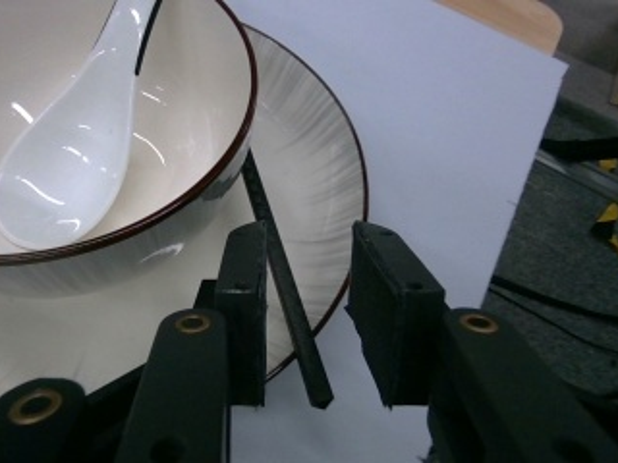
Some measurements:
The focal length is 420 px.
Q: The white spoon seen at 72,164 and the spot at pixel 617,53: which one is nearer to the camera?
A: white spoon seen at 72,164
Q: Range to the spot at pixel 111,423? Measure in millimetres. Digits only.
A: 61
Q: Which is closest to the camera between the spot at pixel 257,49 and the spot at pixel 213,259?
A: spot at pixel 213,259
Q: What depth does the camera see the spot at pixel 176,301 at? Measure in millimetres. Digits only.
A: 147
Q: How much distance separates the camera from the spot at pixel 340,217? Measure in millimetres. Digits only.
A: 158
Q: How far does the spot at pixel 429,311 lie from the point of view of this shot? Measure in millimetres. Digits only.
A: 74
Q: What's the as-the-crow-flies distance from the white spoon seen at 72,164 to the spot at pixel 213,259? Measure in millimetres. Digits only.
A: 59
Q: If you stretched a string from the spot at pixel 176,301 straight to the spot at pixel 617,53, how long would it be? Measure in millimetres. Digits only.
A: 1640
